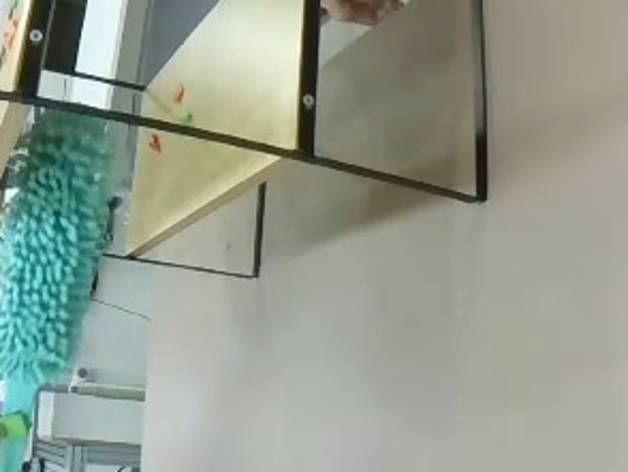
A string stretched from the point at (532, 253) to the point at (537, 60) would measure 14 centimetres.
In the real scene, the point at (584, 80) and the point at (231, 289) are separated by 58 centimetres, point to point.
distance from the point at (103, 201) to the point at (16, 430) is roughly 25 centimetres
